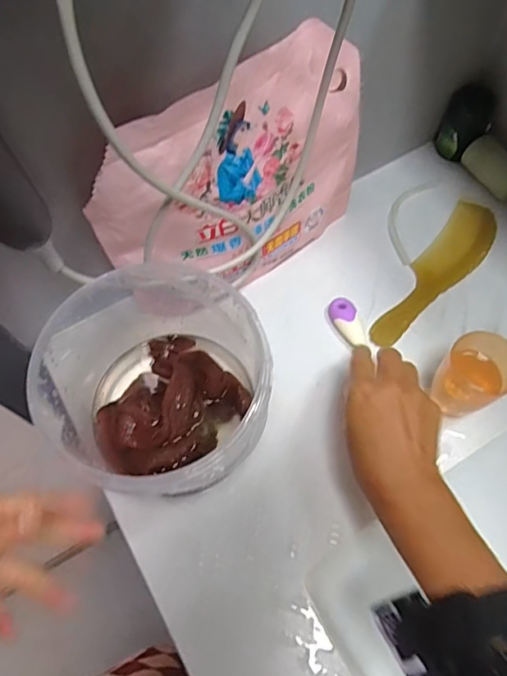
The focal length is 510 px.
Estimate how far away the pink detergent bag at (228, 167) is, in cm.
43.6
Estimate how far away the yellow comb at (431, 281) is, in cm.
52.2
